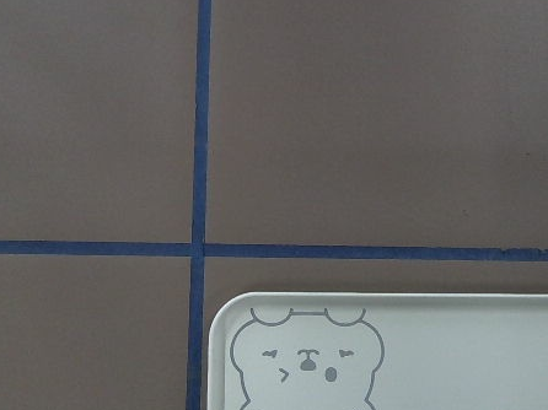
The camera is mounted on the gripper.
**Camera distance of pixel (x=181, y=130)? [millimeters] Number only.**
446

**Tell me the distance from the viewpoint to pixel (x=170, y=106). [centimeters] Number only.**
44.9

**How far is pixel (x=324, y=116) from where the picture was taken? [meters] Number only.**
0.451

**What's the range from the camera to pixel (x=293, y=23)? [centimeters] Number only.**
46.5

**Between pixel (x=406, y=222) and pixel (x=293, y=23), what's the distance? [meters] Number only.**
0.182

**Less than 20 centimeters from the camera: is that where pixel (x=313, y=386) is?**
nope

